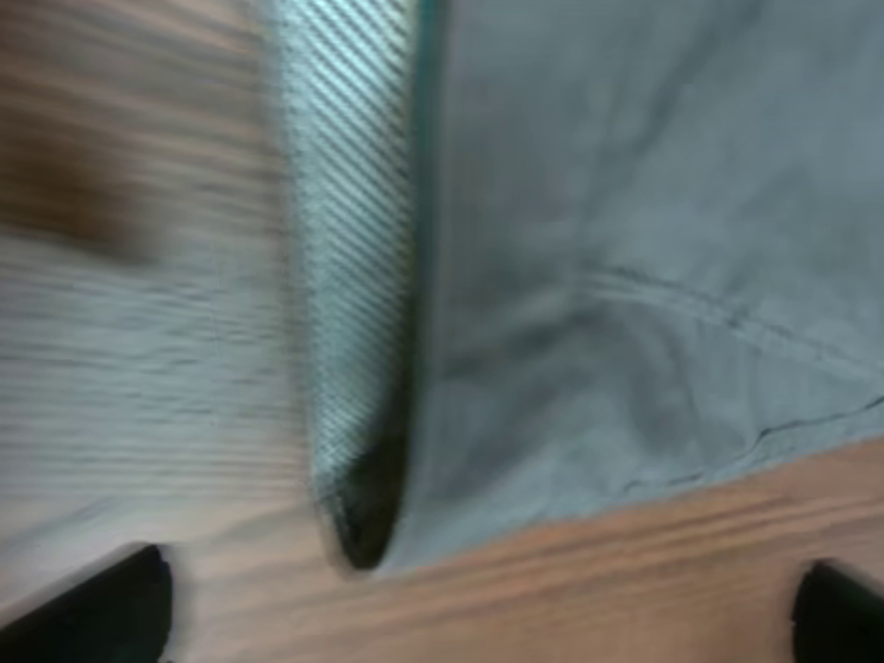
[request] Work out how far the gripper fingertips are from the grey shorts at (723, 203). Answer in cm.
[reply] About 10.5 centimeters from the grey shorts at (723, 203).
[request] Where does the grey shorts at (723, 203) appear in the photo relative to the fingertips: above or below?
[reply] The grey shorts at (723, 203) appears above the fingertips in the photo.
